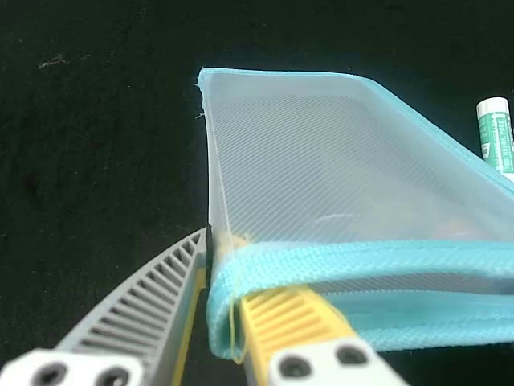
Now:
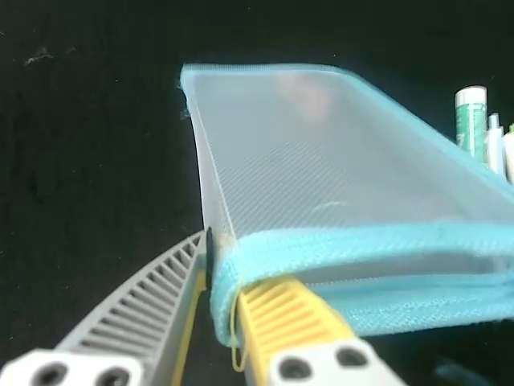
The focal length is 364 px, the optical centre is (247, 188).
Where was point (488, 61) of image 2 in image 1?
[506, 81]
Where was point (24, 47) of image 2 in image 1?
[41, 52]
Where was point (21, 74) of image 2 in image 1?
[34, 77]
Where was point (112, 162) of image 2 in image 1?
[117, 166]
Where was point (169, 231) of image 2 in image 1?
[172, 239]
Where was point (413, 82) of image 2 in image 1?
[431, 97]
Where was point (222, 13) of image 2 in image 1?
[239, 28]
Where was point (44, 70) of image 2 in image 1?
[58, 74]
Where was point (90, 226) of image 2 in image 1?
[86, 230]
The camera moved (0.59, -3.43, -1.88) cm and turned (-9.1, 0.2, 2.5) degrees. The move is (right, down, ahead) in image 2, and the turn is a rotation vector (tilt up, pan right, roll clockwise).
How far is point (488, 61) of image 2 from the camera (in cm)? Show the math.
In image 1: (506, 81)
Lens distortion: small
Without the rotation = (506, 81) rotated by (9.1, -0.2, -2.5) degrees = (514, 3)
Disparity in y = 3 - 61 = -58 px
Pixels from centre = 3 - 188 = -185 px
Depth = (focal length * move down - pixels from centre * move ahead) / disparity = (364 * (-3.43) - (-185) * (-1.88)) / (-58) = (-1248.52 - 347.8) / (-58) = -1596.32 / (-58) = 27.5 cm
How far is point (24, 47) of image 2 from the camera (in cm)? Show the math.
In image 1: (41, 52)
Lens distortion: small
Without the rotation = (41, 52) rotated by (9.1, -0.2, -2.5) degrees = (16, -9)
Disparity in y = -9 - 47 = -56 px
Pixels from centre = -9 - 188 = -197 px
Depth = (focal length * move down - pixels from centre * move ahead) / disparity = (364 * (-3.43) - (-197) * (-1.88)) / (-56) = (-1248.52 - 370.36) / (-56) = -1618.88 / (-56) = 28.9 cm
